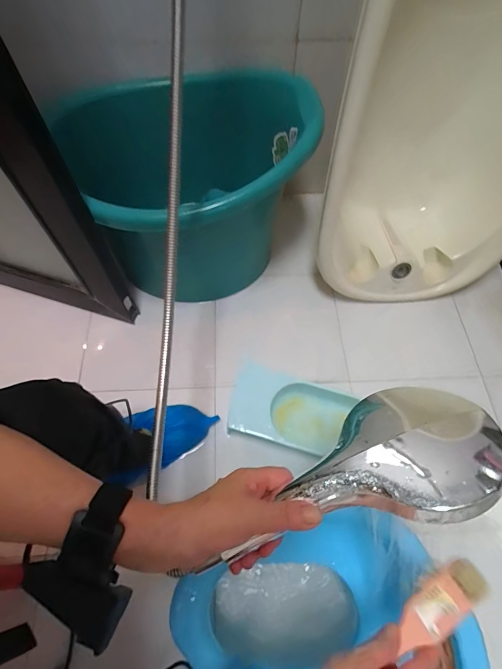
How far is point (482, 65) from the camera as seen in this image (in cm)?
68.0

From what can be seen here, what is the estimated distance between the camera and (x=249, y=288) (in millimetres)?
875

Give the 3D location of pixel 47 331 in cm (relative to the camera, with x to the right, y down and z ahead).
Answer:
(-47.8, -0.8, 82.6)

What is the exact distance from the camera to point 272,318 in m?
0.84

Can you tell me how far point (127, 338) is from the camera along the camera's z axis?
2.674 feet

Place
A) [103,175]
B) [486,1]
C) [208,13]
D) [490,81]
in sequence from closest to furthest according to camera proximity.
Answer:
[208,13], [486,1], [490,81], [103,175]

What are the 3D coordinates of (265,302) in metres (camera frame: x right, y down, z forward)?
(0.035, -0.077, 0.850)

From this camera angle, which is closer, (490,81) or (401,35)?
(401,35)

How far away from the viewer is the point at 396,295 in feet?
2.76

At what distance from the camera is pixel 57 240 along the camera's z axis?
2.106 ft

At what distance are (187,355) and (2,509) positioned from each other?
1.879ft

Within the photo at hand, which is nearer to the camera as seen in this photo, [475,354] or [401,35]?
[401,35]

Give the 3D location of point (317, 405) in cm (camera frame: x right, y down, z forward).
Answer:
(13.8, 14.6, 72.6)

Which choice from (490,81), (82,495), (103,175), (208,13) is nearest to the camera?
(82,495)

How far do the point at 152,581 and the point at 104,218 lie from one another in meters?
0.62

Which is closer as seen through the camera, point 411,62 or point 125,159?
point 411,62

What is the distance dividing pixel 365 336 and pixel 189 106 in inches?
24.75

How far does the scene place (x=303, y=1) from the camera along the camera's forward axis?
0.63 m

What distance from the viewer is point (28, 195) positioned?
1.862ft

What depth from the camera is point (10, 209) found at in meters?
0.62

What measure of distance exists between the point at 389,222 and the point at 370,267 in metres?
0.14

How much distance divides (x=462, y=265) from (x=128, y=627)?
3.103ft

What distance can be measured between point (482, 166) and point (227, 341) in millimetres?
740
